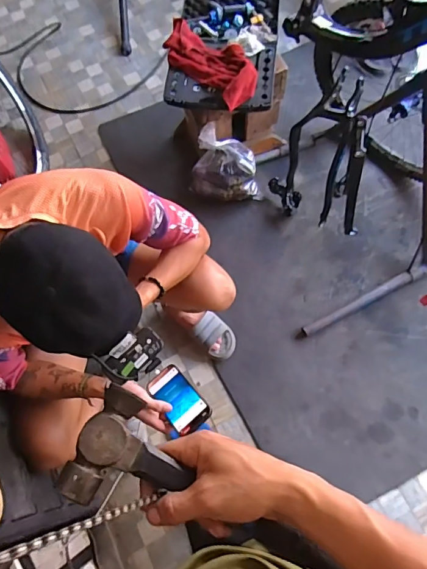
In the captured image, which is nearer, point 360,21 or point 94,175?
point 94,175

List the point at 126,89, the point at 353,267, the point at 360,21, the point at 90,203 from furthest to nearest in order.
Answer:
the point at 126,89, the point at 353,267, the point at 360,21, the point at 90,203

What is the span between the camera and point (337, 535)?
349 millimetres

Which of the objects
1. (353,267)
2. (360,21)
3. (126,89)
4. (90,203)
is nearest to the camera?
(90,203)

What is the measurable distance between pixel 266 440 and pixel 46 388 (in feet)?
2.31

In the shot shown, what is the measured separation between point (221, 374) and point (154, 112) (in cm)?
106.0

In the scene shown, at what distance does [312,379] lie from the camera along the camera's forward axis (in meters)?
1.40

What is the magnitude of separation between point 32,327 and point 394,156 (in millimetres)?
1472

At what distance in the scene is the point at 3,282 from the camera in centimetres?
61.1

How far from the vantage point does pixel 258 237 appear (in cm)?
154.1

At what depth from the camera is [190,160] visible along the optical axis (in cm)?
165.3

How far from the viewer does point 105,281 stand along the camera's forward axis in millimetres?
625

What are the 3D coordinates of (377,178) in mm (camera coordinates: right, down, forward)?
(611, -397, 1617)

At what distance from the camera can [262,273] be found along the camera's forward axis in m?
1.48

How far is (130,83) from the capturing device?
183.3cm

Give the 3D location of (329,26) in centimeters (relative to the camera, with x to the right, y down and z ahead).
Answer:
(26.7, -59.3, 99.4)

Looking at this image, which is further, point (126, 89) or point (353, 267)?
point (126, 89)

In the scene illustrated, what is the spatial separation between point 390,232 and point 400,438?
703mm

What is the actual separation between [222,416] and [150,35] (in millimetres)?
1635

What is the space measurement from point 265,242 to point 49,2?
1.55 meters

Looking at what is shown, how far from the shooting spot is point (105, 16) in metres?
1.97

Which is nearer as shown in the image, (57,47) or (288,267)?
(288,267)

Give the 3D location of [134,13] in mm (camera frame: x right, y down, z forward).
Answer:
(-353, -1213, 1935)
